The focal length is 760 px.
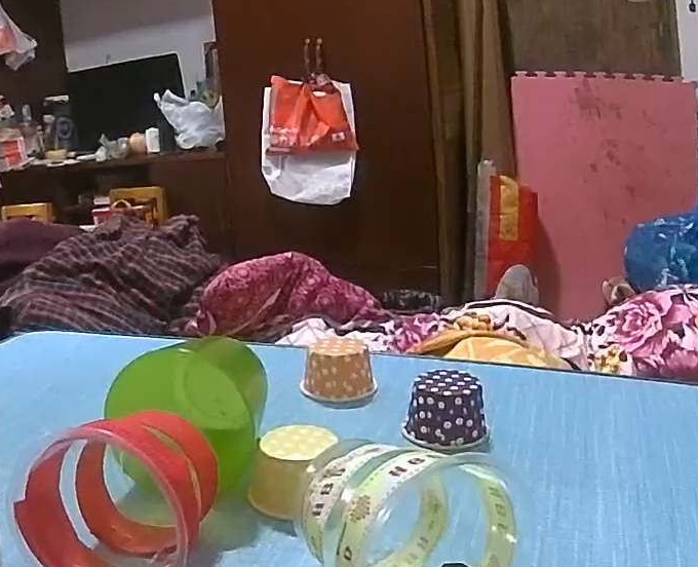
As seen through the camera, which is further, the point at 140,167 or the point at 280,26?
the point at 140,167

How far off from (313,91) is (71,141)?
3.957ft

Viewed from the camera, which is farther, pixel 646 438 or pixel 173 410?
pixel 646 438

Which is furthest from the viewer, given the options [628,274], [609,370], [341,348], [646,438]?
[628,274]

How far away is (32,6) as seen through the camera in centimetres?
304.1

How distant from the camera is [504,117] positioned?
8.498ft

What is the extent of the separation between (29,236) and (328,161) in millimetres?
1214

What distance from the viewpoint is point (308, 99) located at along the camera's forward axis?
7.842 feet

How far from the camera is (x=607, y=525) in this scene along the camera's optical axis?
0.994 ft

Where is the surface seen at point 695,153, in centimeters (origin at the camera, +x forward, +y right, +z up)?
(246.7, 122.5, 47.7)

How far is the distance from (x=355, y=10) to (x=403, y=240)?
749mm

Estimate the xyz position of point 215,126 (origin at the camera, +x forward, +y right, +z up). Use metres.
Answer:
(2.686, -0.463, 0.567)

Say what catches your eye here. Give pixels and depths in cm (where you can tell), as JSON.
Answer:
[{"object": "red-banded clear cup", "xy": [114, 514]}, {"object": "yellow-banded clear cup", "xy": [409, 529]}, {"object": "green cup", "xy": [193, 402], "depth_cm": 30.8}]

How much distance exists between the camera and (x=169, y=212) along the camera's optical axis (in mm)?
2705

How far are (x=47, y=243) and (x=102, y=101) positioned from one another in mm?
1800

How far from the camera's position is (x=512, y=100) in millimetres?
2603

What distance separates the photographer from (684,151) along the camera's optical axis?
2.476m

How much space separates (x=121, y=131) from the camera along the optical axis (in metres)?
2.953
